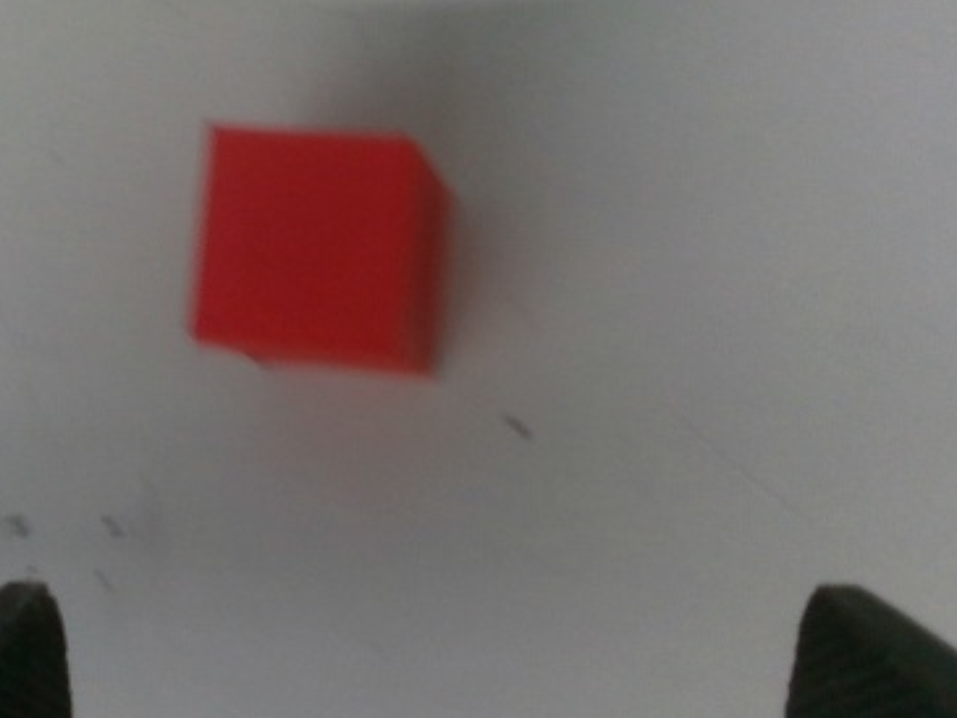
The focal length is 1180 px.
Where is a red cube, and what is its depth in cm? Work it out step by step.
Position in the image: (326, 208)
Edge pixels: (312, 359), (333, 135)
Apparent size = √((333 - 312)² + (359 - 135)²) = 225 px
Real size ≈ 5.0 cm
Depth = focal length · real size / apparent size = 1180 · 5.0 / 225 = 26.2 cm
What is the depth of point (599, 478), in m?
0.298
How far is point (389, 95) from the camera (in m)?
0.318
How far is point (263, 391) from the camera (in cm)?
31.9
